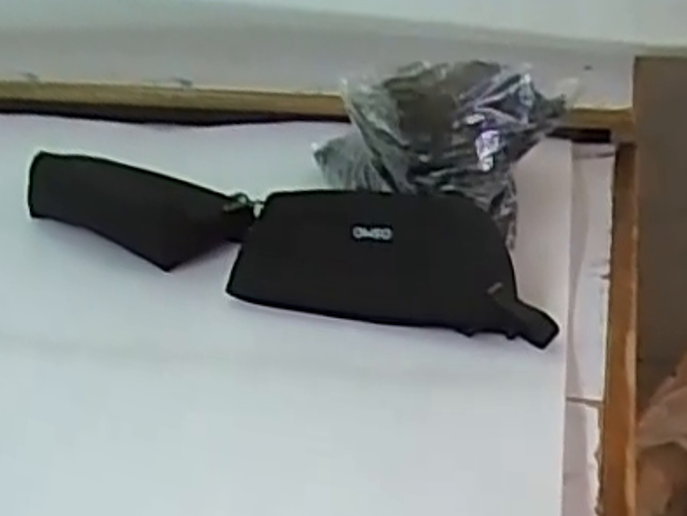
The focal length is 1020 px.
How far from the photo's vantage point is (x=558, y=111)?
750 millimetres

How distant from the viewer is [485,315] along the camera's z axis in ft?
2.151

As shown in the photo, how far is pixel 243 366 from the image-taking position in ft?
2.133

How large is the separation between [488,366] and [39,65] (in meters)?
0.613

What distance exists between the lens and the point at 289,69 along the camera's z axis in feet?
3.249

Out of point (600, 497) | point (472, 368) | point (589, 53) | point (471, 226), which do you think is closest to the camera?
point (600, 497)

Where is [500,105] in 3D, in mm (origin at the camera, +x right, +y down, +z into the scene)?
(112, -108, 726)

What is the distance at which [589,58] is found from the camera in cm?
90.2

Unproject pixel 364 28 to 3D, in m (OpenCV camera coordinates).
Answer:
(0.018, -0.198, 0.886)

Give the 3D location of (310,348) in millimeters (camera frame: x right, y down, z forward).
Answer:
(-21, 59, 660)

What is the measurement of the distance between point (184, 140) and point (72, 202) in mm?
133

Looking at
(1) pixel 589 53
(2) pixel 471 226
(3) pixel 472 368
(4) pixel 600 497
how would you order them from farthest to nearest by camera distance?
1. (1) pixel 589 53
2. (2) pixel 471 226
3. (3) pixel 472 368
4. (4) pixel 600 497

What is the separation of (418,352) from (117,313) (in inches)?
8.34

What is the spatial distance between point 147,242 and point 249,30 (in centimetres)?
27.5

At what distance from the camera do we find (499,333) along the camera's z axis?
2.137ft

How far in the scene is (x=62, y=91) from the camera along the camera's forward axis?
936 mm

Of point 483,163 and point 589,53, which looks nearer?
point 483,163

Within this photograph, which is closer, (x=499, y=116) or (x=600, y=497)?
(x=600, y=497)

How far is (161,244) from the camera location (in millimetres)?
736

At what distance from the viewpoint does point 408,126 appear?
703 mm

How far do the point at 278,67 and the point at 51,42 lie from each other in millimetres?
219

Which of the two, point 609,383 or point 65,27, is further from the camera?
point 65,27

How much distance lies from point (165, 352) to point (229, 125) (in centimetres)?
28.1
